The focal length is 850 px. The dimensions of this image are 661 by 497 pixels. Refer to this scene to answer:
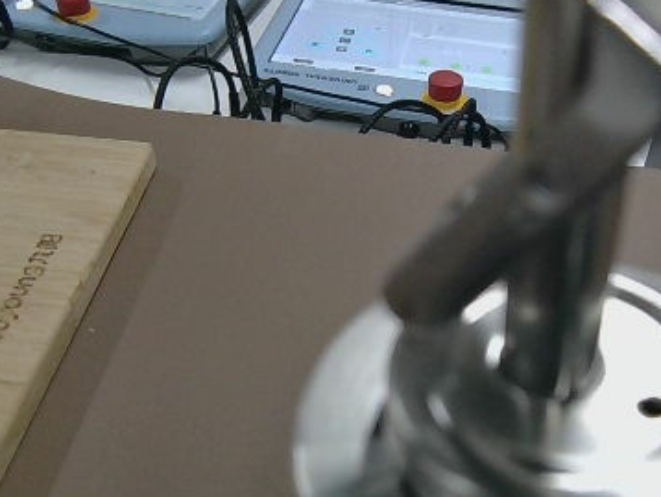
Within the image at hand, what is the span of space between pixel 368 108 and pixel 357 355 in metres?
0.53

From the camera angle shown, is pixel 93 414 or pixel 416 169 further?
pixel 416 169

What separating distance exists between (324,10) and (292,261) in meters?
0.45

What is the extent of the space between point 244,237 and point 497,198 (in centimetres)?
34.0

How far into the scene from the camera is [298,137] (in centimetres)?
52.3

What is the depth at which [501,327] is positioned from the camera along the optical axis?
0.481ft

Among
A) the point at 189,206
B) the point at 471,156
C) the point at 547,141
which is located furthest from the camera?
the point at 471,156

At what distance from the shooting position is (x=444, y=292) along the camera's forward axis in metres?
0.13

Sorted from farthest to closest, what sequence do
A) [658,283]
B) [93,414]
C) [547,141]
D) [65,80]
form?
[65,80] > [93,414] > [658,283] > [547,141]

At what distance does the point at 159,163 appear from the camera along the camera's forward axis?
1.643ft

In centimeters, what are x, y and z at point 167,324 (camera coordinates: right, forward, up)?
(-7.5, 40.6, -3.5)

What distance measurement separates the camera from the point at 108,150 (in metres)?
0.48

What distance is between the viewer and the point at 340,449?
0.494 ft

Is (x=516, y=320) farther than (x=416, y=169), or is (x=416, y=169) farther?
(x=416, y=169)

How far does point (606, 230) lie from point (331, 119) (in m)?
0.60

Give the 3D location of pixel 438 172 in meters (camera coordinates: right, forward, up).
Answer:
(0.063, 0.499, 0.044)

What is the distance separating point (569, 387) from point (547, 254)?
2.7cm

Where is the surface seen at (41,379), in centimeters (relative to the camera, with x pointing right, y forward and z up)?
(-11.8, 36.7, -5.4)

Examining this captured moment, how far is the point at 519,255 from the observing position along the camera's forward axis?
121mm

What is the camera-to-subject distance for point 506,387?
0.14 meters

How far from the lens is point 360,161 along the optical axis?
50.6cm

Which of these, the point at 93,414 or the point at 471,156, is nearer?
the point at 93,414

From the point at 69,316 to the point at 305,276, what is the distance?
0.11 meters
